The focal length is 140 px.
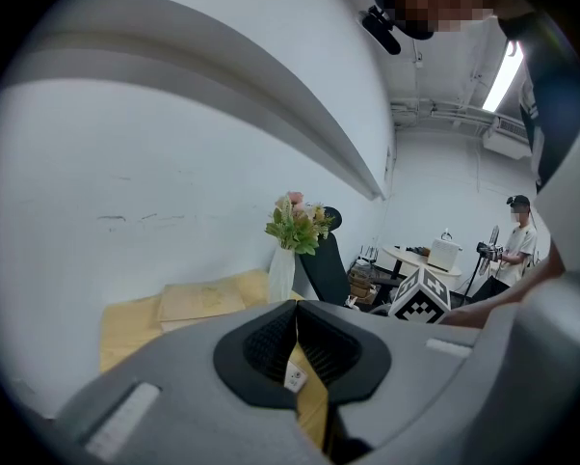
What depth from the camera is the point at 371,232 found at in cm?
268.2

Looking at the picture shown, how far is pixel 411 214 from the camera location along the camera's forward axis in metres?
2.389

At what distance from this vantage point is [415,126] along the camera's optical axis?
6.618 ft

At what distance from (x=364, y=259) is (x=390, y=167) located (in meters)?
1.876

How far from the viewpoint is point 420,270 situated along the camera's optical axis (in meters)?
0.175

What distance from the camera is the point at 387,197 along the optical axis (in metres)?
2.649

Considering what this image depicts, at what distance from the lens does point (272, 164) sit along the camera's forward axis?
22.76 inches

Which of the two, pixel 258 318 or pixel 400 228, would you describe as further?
pixel 400 228

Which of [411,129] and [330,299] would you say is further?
[411,129]

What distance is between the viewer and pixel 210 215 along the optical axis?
1.489 feet

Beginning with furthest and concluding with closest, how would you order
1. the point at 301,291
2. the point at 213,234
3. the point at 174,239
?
the point at 301,291 > the point at 213,234 > the point at 174,239

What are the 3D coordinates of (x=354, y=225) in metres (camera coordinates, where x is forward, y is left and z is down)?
(1.678, -0.782, -0.088)

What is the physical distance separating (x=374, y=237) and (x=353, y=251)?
3.972 feet

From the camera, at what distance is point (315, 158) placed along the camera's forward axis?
78.4cm

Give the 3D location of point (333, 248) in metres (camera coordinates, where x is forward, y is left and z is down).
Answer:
(0.998, -0.310, 0.114)

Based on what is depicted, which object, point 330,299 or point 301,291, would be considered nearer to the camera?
point 330,299

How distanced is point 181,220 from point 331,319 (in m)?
0.479

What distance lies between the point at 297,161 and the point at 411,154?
3.219 meters

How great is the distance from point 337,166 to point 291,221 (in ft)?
2.938

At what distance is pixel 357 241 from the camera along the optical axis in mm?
2038

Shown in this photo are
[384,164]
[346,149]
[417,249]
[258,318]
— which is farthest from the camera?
[384,164]

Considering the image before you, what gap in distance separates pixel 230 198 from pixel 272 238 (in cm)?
28.7

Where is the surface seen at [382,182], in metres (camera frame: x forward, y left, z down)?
(1.880, -1.390, -0.748)
